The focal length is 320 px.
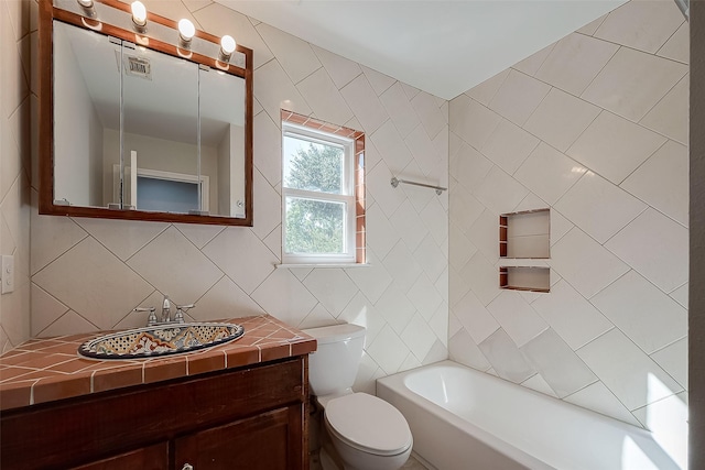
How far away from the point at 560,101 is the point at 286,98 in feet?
5.18

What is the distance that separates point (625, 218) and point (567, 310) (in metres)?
0.57

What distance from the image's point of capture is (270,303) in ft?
5.68

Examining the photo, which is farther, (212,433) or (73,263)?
(73,263)

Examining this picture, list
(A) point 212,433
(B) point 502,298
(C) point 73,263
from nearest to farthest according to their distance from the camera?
1. (A) point 212,433
2. (C) point 73,263
3. (B) point 502,298

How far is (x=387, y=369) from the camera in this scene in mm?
2168

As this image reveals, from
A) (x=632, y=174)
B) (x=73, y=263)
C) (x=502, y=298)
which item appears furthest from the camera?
(x=502, y=298)

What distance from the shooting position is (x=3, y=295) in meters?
1.00

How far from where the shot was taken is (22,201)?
1169 millimetres

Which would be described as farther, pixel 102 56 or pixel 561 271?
pixel 561 271

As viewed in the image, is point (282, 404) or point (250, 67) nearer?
point (282, 404)

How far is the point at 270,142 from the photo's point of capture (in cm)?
177

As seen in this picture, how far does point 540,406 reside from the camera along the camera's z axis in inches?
73.0

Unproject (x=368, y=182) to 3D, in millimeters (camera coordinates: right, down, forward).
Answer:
(106, -351, 2139)

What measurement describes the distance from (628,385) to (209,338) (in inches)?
78.9

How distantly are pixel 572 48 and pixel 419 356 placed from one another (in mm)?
2141

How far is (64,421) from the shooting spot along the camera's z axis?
83cm

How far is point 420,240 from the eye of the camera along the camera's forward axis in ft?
7.79

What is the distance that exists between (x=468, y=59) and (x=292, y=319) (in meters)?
1.95

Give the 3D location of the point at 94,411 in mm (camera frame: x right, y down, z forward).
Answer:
(-690, 471, 860)

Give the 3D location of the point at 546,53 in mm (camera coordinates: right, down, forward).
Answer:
(1174, -1098, 1944)

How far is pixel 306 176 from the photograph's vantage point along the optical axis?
2.05 meters

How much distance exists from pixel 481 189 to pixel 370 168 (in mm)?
826
